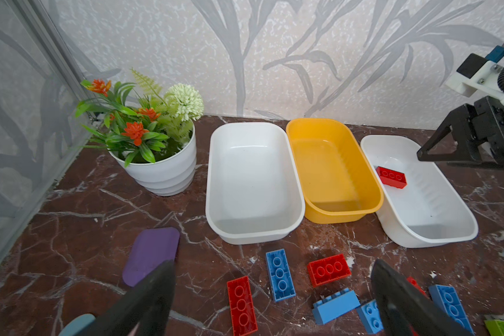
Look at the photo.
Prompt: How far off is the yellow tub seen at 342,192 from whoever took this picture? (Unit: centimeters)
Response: 44.2 cm.

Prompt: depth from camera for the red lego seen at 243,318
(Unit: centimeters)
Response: 27.1 cm.

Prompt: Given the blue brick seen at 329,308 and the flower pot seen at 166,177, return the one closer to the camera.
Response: The blue brick.

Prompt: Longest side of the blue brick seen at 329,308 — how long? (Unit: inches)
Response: 2.7 in.

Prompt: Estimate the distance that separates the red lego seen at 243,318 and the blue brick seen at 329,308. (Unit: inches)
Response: 4.8 in.

